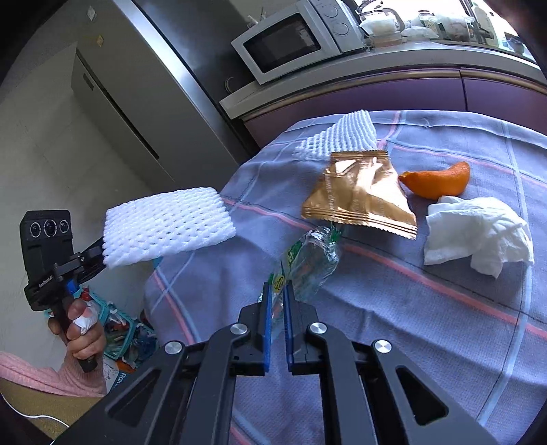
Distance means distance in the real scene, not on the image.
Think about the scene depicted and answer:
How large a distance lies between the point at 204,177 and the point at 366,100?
28.69 inches

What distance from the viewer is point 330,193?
0.489 feet

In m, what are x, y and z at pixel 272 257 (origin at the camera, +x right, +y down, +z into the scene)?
(-0.002, 0.018, 0.188)

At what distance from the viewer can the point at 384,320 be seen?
0.109m

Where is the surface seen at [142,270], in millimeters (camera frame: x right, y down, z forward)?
(-940, 233, 1266)

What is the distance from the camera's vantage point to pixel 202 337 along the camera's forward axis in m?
0.170

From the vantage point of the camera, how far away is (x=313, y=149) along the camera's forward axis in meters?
0.242

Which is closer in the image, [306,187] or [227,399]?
[227,399]

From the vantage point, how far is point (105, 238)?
133mm

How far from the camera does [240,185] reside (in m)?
0.313

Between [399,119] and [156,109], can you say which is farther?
[156,109]

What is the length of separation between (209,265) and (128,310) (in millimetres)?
1420

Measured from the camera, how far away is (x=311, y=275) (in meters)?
0.138

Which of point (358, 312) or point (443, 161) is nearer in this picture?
point (358, 312)

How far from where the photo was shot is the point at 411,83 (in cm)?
32.2

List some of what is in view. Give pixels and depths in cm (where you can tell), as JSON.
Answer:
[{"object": "gold snack bag", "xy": [358, 192], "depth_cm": 14.1}, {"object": "microwave", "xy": [291, 40]}, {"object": "floor", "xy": [128, 294], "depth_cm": 117.2}, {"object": "steel fridge", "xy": [143, 78], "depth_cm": 50.0}, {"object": "clear green-labelled plastic wrapper", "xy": [307, 259]}, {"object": "orange peel", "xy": [437, 179], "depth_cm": 12.5}]

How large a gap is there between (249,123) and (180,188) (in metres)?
0.613

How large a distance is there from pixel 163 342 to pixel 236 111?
2.335 ft
